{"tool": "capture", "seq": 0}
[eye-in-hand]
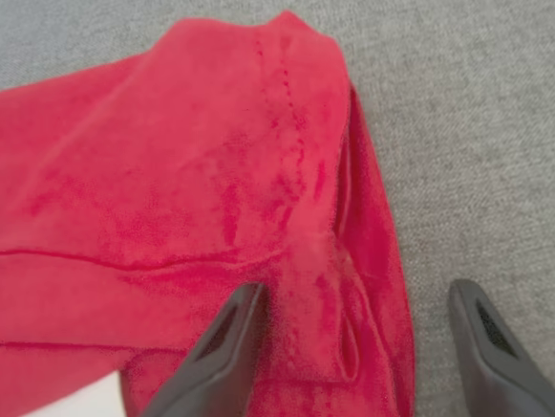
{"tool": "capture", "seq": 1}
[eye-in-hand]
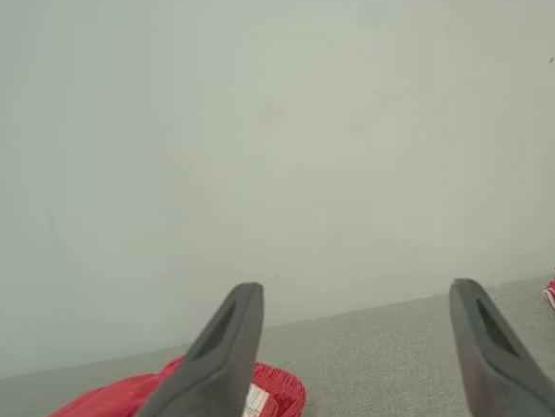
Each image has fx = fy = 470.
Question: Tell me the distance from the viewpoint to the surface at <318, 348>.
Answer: 41.2 centimetres

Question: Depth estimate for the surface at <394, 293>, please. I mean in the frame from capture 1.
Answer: 61.3 centimetres

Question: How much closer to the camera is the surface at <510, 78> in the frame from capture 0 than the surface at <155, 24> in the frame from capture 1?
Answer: 49.3 centimetres

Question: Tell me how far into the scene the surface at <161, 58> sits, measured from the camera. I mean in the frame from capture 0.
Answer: 14.8 centimetres

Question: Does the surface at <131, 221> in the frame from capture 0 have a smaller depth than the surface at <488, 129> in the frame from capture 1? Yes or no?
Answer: Yes

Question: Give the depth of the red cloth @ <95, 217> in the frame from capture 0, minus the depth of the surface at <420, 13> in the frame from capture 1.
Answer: -41.1 centimetres

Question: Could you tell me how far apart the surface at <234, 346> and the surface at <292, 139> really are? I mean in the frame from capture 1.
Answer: 52.5 centimetres

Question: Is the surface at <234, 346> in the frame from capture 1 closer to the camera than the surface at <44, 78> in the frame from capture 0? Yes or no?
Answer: Yes

